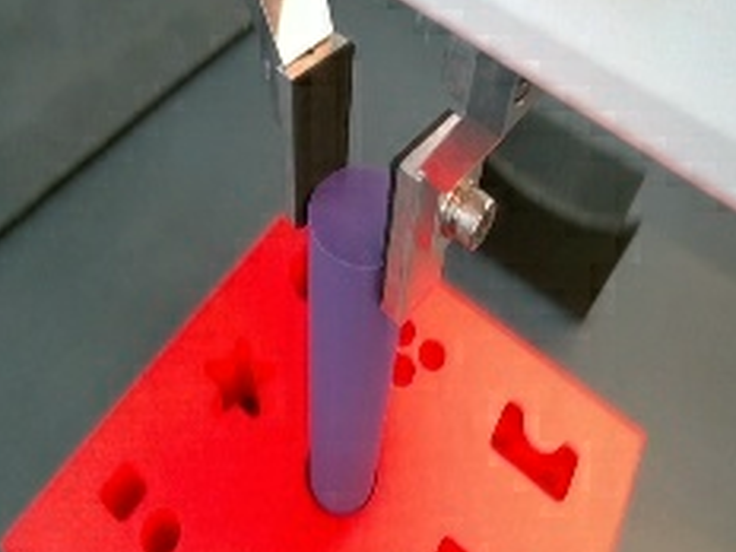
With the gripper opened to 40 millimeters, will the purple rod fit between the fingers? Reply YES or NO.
YES
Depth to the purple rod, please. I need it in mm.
158 millimeters
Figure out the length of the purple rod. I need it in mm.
123 millimeters
